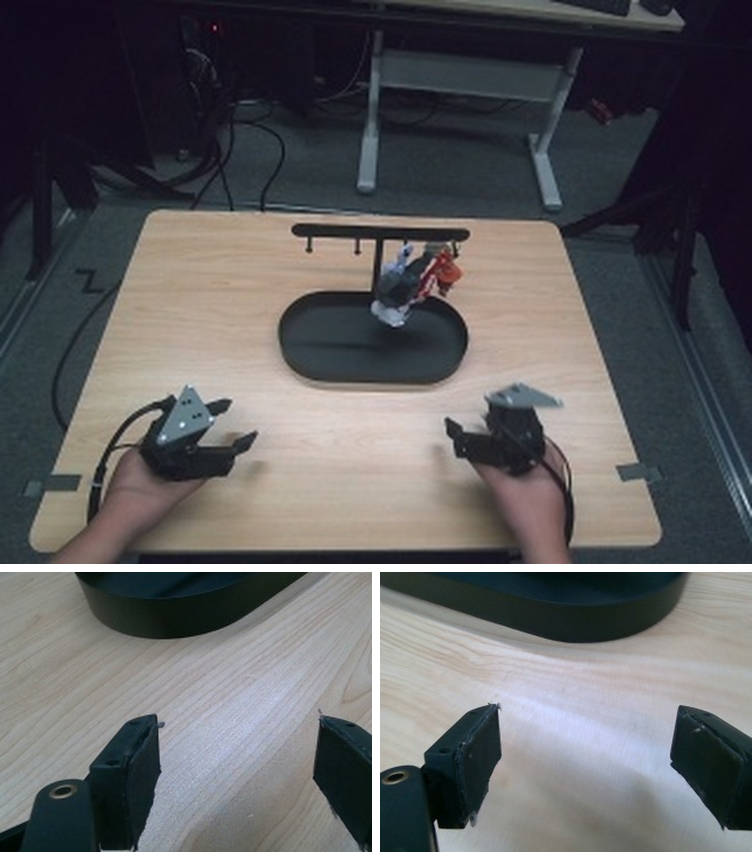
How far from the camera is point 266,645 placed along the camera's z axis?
7.51 inches

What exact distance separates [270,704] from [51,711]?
12.8cm

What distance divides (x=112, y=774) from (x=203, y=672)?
0.122m

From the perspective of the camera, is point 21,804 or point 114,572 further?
point 114,572

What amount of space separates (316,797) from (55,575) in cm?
28.9

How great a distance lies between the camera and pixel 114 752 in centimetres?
7.7

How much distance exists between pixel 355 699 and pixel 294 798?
0.232 ft

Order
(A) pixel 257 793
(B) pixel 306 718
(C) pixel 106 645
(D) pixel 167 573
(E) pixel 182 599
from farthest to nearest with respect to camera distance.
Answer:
(D) pixel 167 573, (C) pixel 106 645, (E) pixel 182 599, (B) pixel 306 718, (A) pixel 257 793

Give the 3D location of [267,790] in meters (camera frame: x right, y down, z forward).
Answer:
(0.038, 0.036, 0.130)

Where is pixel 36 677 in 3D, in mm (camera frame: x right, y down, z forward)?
(-96, -22, 197)

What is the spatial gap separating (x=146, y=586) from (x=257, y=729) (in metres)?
0.164

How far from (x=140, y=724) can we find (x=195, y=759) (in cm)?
5.8

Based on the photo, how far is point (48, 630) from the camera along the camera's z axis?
0.228 m

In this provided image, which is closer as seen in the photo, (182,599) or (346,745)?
(346,745)

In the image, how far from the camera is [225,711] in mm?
161

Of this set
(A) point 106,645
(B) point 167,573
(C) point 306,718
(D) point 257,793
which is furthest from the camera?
(B) point 167,573

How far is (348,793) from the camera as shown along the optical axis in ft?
0.255

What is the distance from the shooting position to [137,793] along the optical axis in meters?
0.080

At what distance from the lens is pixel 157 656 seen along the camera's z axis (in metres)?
0.196

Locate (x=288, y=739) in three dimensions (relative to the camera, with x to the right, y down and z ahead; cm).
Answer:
(5.3, 1.4, 14.5)

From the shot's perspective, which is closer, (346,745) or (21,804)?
(346,745)

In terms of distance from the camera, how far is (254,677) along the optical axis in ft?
0.571

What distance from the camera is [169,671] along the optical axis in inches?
7.35
